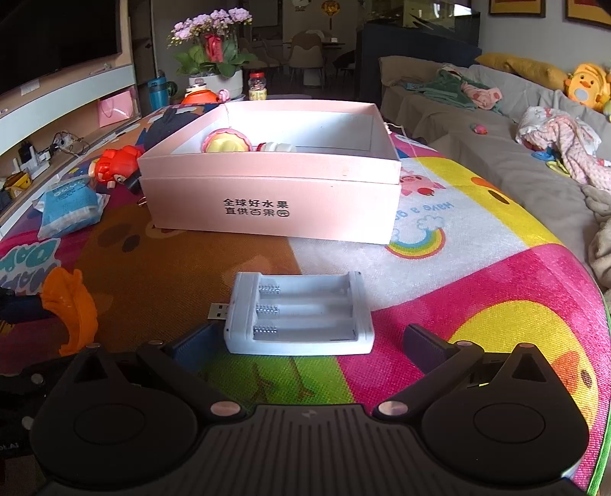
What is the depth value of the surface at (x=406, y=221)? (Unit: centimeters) Maybe 22.6 centimeters.
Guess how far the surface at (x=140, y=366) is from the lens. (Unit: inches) Its depth is about 2.9 inches.
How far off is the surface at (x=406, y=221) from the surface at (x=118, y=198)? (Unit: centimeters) Approximately 30.7 centimeters.
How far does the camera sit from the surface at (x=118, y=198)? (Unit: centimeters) Estimated at 27.0 centimeters.
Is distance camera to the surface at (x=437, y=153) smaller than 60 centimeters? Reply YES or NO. YES
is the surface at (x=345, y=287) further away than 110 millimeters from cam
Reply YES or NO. YES
